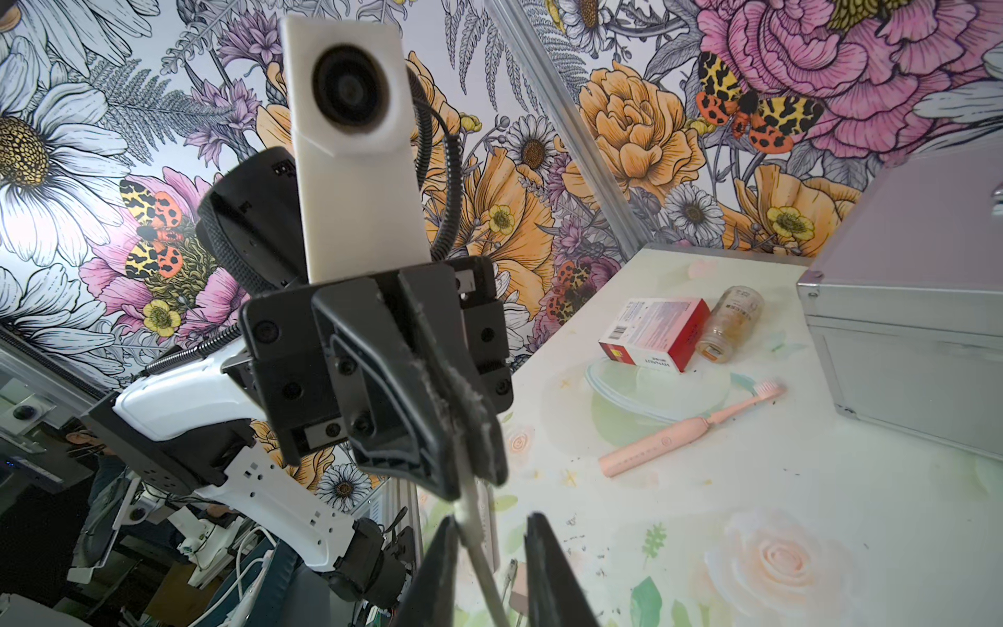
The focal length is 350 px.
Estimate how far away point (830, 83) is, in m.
0.362
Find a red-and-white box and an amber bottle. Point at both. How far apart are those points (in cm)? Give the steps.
Red-and-white box: at (654, 333), depth ≈ 52.3 cm
Amber bottle: at (730, 323), depth ≈ 46.2 cm
Difference across the image ≈ 7.3 cm
Depth difference = 52.3 - 46.2 = 6.1 cm
Distance = √(difference across the image² + depth difference²) = √(7.3² + 6.1²) = 9.5 cm
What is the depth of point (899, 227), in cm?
26.0
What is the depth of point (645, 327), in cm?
54.2
